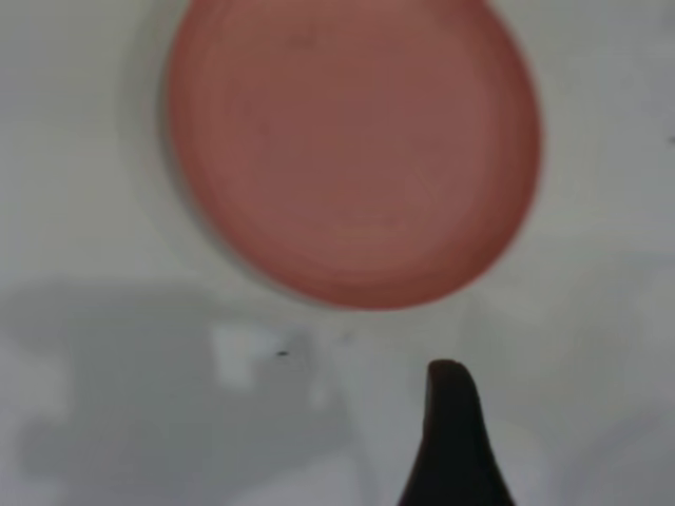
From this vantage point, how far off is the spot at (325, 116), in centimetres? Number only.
34.0
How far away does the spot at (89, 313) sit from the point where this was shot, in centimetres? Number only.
29.8
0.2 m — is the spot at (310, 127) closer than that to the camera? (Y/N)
N
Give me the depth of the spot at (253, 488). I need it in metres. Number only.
0.314
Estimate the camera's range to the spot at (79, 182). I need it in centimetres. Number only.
30.1
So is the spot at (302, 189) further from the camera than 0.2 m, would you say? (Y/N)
Y
